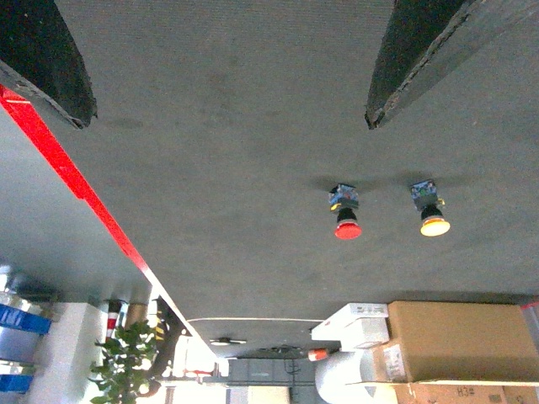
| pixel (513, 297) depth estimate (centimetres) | 112.0 |
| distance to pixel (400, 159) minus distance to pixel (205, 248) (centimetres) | -30.8 |
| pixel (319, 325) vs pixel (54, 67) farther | pixel (319, 325) |
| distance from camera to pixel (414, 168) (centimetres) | 49.4 |
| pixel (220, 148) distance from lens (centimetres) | 46.1 |
